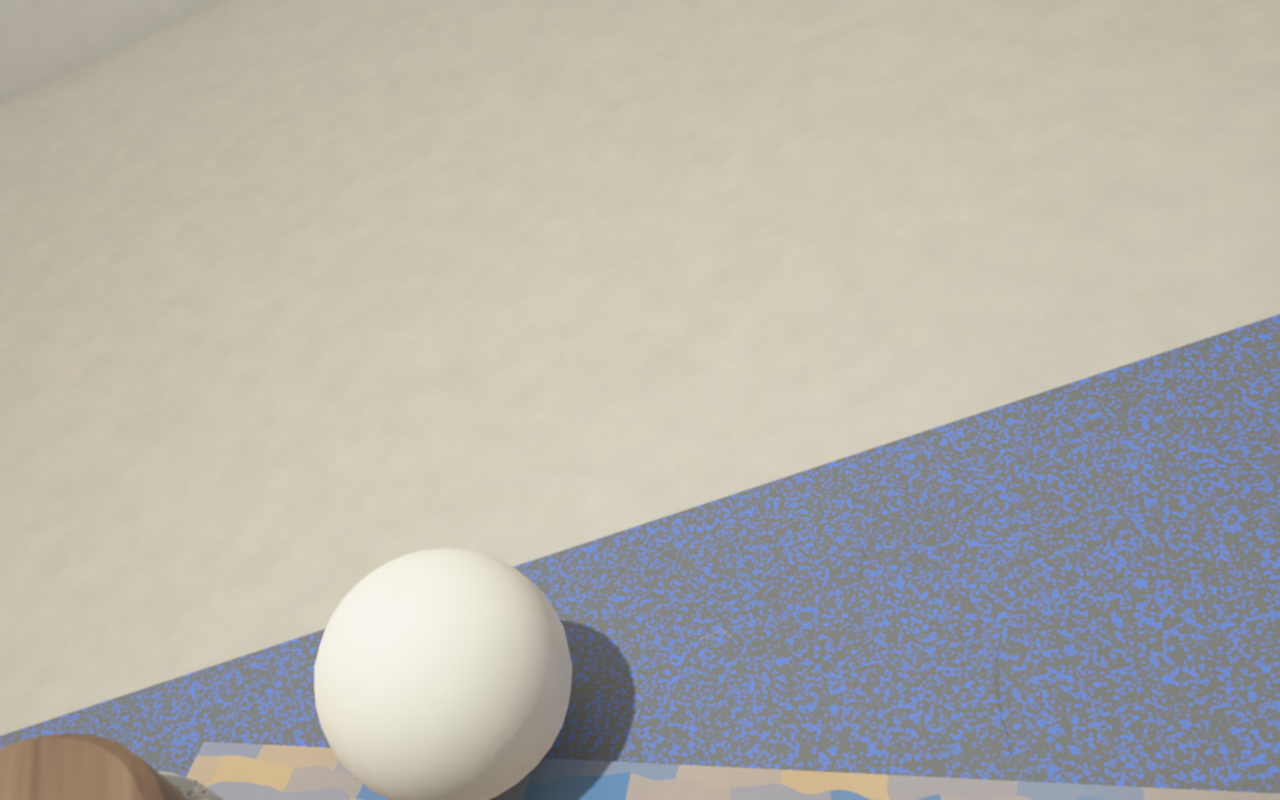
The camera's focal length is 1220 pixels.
Question: What margin of depth does the spot at [122, 104] have over the spot at [651, 790]? Answer in a sentence.
Answer: The spot at [122, 104] sits 253.9 cm further back.

Question: Please tell me the depth of the ball seen at [442, 677] as seen from the camera. Tell me briefly.
Answer: Maybe 28.9 cm.

Question: Could you work out the distance between the ball seen at [442, 677] and the spot at [122, 104]? Tell me briefly.
Answer: About 291.7 cm, straight-line.

